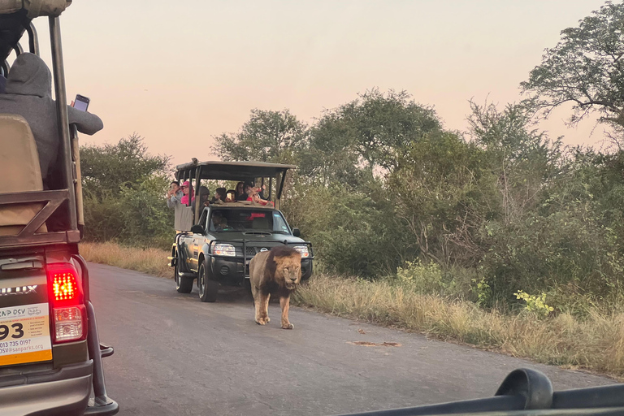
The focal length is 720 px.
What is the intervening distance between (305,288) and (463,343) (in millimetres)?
4778

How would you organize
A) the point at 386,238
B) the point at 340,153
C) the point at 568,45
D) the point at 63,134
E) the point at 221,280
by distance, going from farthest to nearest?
1. the point at 340,153
2. the point at 568,45
3. the point at 386,238
4. the point at 221,280
5. the point at 63,134

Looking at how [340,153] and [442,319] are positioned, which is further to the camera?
[340,153]

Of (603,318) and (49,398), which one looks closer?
(49,398)

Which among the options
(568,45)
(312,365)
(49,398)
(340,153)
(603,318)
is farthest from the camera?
(340,153)

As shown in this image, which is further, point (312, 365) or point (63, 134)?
point (312, 365)

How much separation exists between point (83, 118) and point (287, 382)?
2861 millimetres

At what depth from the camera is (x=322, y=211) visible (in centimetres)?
1859

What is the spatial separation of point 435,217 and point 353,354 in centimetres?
695

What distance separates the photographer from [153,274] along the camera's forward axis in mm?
19797

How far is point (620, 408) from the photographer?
186 cm

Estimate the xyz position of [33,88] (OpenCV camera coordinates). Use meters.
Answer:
(-1.79, -0.77, 4.66)

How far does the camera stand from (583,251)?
11000 mm

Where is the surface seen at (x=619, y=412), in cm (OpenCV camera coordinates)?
(79, 53, 186)

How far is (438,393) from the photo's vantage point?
234 inches

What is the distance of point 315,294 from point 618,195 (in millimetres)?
5795

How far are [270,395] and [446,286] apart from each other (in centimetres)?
729

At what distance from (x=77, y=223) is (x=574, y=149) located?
1507cm

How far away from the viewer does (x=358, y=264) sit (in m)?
15.9

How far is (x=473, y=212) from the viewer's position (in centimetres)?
1372

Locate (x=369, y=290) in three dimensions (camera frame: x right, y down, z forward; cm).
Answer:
(98, 141, 1232)

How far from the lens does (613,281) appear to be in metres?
10.4

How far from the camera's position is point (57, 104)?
4.52 metres
